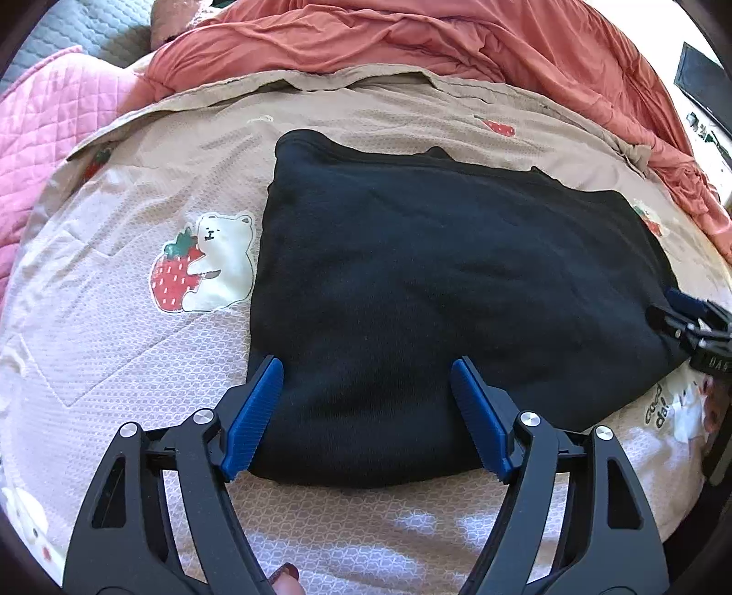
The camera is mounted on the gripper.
Prompt: Guess how far point (333, 88) is from the lens. Report lengths in centimeters. Leave out the unit.
Response: 35.2

Prompt: Which is closest to the camera between point (480, 232) and point (435, 273)?
Response: point (435, 273)

Prompt: Give me the range from the camera to point (247, 113). Report lengths in centimeters. Leave out the unit.
Response: 29.0

Prompt: Compute the depth of point (269, 430) in camera coordinates. Report lengths in centimeters. Leave out the unit.
Response: 9.5

